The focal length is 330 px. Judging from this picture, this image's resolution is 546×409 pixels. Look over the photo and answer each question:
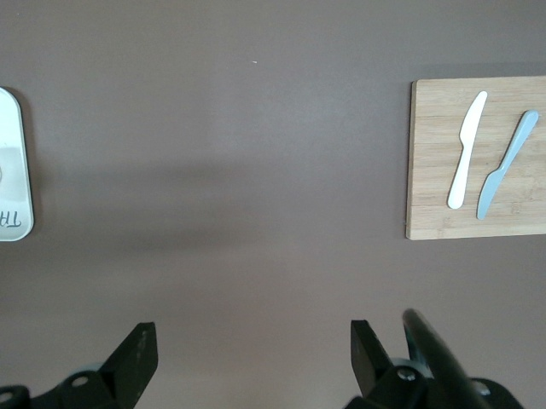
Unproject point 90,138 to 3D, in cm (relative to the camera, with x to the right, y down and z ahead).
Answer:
(-26.6, -9.7, 47.3)

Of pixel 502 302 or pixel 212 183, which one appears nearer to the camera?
pixel 212 183

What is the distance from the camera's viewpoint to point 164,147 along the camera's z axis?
48.0 cm

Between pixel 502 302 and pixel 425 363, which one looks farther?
pixel 502 302

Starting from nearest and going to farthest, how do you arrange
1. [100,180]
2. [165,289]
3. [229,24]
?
[229,24], [100,180], [165,289]

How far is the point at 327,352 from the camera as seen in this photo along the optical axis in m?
0.557

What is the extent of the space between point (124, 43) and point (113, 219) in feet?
0.826

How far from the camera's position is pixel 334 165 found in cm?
49.7

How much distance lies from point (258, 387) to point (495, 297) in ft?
1.413

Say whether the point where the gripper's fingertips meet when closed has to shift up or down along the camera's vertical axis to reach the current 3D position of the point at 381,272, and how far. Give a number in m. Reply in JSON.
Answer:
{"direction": "down", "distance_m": 0.048}

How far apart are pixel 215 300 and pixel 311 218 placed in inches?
7.98

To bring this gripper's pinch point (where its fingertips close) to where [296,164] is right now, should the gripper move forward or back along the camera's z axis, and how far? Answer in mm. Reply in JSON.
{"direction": "forward", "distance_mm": 330}

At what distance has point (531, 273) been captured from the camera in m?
0.547

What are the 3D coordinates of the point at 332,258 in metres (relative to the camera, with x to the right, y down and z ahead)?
(0.091, 0.084, 0.525)

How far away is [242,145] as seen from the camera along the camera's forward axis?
485 mm

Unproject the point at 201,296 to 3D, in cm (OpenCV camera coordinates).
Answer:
(-11.7, 14.4, 52.7)

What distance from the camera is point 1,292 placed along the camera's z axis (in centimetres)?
51.0

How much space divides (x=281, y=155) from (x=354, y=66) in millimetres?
164

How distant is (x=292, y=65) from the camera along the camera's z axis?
466 mm

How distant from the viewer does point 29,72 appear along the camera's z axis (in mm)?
452

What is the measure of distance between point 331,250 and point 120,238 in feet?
1.070

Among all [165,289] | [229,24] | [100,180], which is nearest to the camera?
[229,24]

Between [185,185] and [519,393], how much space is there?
68.9cm

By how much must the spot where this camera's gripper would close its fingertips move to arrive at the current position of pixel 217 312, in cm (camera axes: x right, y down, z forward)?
(-8.3, 11.3, 36.9)

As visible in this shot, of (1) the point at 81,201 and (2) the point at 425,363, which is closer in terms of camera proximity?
(2) the point at 425,363

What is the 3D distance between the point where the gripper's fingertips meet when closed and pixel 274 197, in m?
0.346

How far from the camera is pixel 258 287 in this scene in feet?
1.734
